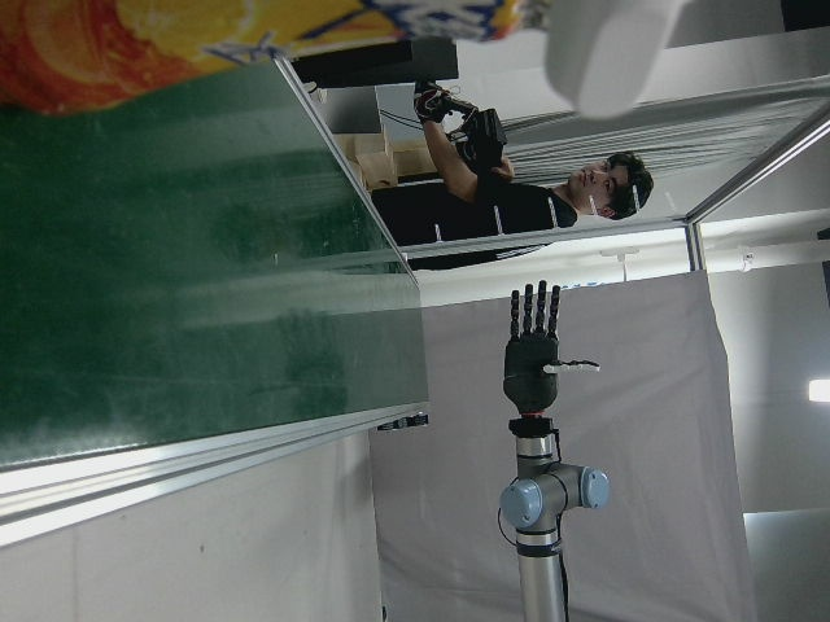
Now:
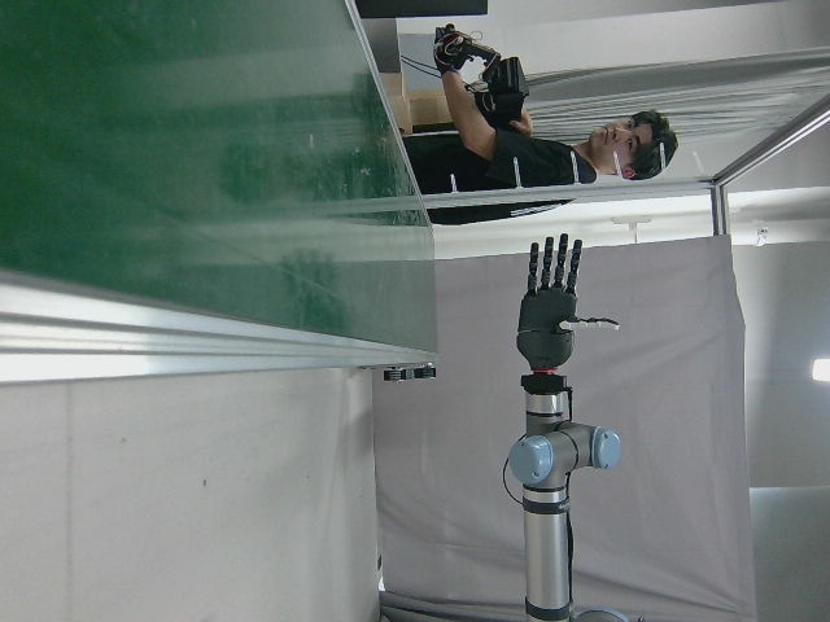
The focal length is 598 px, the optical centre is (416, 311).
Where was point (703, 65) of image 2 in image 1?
[675, 104]
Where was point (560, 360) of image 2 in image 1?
[547, 403]
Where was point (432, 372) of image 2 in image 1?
[424, 420]
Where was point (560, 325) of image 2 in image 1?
[544, 369]
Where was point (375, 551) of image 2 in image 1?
[378, 601]
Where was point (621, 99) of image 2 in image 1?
[601, 138]
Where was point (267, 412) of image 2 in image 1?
[262, 473]
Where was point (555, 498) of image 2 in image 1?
[547, 540]
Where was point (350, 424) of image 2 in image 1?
[347, 474]
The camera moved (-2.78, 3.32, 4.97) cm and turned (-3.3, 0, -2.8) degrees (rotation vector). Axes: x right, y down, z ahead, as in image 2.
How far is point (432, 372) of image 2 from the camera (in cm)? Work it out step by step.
Same point in image 1: (424, 420)
Lens distortion: small
Corrected for the turn = (424, 420) rotated by (3.3, 0, 2.8) degrees = (419, 385)
Disparity in x = 419 - 432 = -13 px
Pixels from centre = 419 - 416 = 3 px
Depth = (focal length * move right - pixels from centre * move ahead) / disparity = (598 * (-2.78) - 3 * 4.97) / (-13) = (-1662.44 - 14.91) / (-13) = -1677.35 / (-13) = 129.0 cm
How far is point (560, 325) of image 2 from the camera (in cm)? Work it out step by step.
Same point in image 1: (544, 369)
Lens distortion: small
Corrected for the turn = (544, 369) rotated by (3.3, 0, 2.8) degrees = (541, 341)
Disparity in x = 541 - 560 = -19 px
Pixels from centre = 541 - 416 = 125 px
Depth = (focal length * move right - pixels from centre * move ahead) / disparity = (598 * (-2.78) - 125 * 4.97) / (-19) = (-1662.44 - 621.25) / (-19) = -2283.69 / (-19) = 120.2 cm
